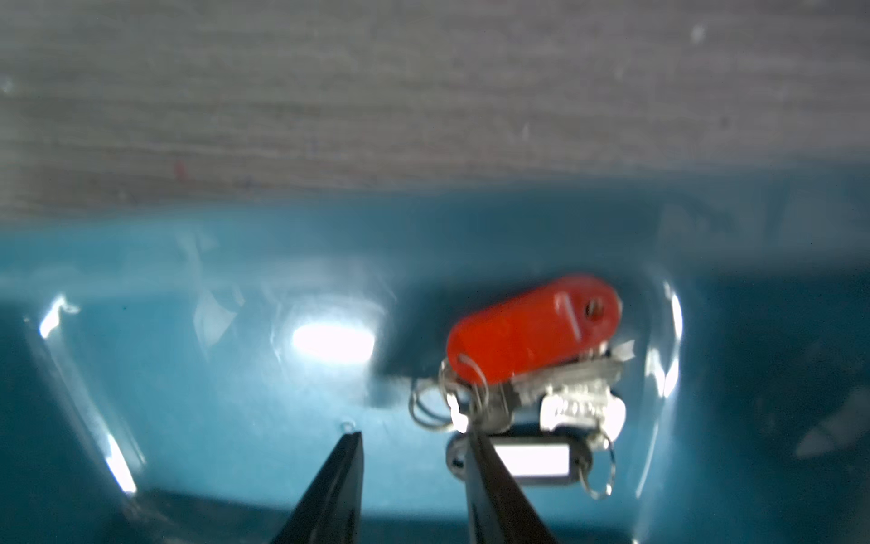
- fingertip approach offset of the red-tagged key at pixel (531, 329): 0.008 m
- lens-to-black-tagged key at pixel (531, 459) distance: 0.100 m
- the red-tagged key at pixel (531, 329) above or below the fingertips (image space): above
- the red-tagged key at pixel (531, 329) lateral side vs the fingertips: right
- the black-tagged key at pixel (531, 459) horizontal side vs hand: right
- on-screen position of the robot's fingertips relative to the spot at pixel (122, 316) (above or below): below
